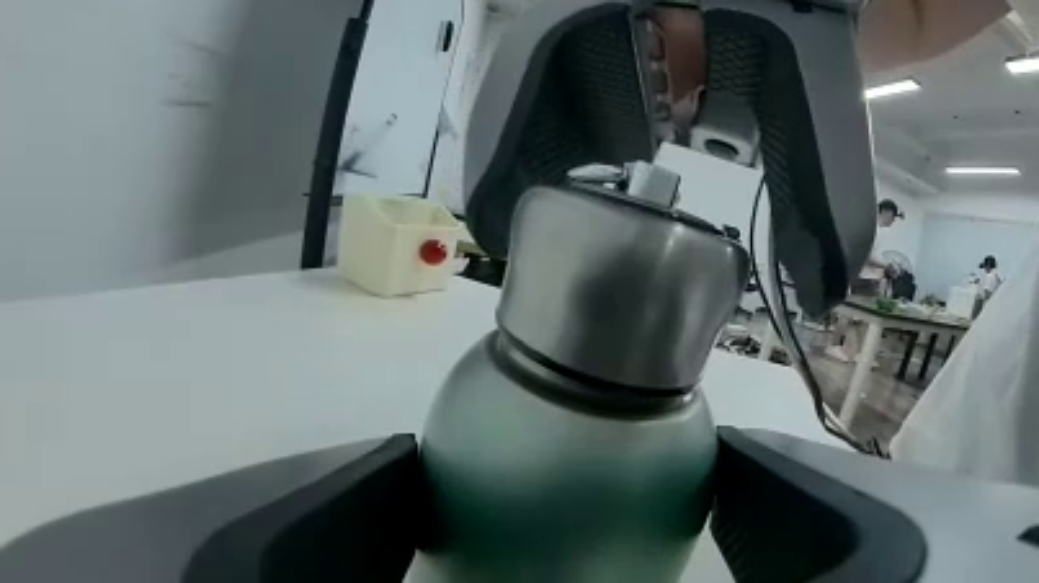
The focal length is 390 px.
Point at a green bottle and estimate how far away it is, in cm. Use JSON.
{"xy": [565, 535], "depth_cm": 7.1}
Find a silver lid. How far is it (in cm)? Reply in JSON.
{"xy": [617, 290], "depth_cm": 7.7}
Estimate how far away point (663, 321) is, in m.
0.076
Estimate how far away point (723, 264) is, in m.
0.076
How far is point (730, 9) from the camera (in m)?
0.103
